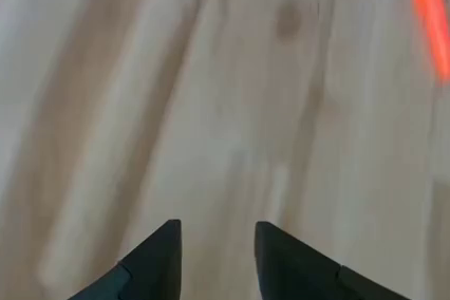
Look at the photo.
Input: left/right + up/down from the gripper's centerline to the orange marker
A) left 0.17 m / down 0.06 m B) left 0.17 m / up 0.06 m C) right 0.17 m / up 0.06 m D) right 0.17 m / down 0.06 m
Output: C)
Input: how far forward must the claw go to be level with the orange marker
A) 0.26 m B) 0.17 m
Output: B)
